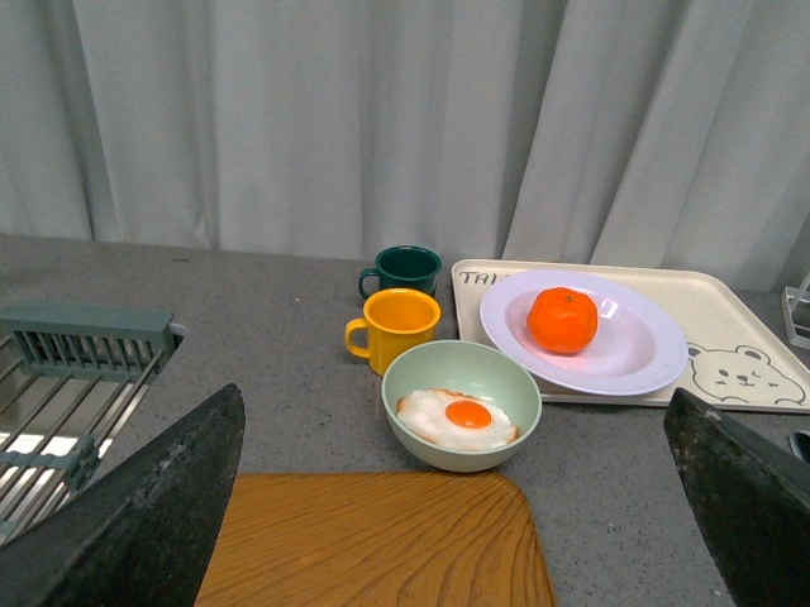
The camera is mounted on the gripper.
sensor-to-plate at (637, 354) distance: 22.0 inches
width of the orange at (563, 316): 2.8 inches
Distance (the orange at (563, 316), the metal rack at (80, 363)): 22.2 inches
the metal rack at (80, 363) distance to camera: 23.7 inches
